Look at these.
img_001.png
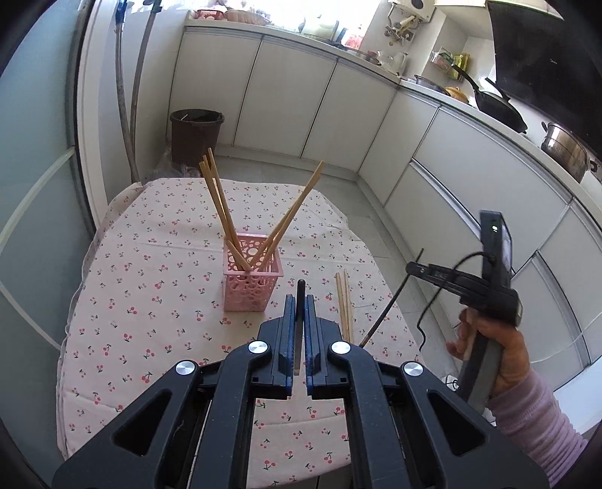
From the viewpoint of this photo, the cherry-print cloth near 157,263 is 35.2 centimeters away.
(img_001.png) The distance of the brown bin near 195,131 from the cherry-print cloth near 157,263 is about 71.6 centimeters.
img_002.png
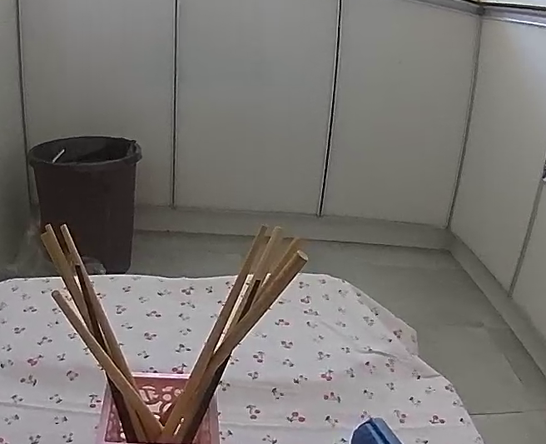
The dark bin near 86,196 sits 103.3 centimeters from the camera.
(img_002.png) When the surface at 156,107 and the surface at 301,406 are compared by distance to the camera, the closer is the surface at 301,406.
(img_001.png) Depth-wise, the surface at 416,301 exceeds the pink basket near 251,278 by 59.0 centimeters.
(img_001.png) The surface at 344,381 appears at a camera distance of 6.9 centimeters.
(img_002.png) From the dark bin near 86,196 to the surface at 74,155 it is 21.7 centimeters.
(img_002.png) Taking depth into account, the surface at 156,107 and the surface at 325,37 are 46.5 centimeters apart.
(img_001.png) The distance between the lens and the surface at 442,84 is 116.8 centimeters.
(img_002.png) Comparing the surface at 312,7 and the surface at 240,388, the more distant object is the surface at 312,7.
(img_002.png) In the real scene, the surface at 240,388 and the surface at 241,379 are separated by 1.2 centimeters, point to point.
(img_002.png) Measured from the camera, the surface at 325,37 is 124.1 centimeters away.
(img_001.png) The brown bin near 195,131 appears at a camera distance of 81.8 centimeters.
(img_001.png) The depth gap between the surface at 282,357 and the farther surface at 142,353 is 16.3 centimeters.
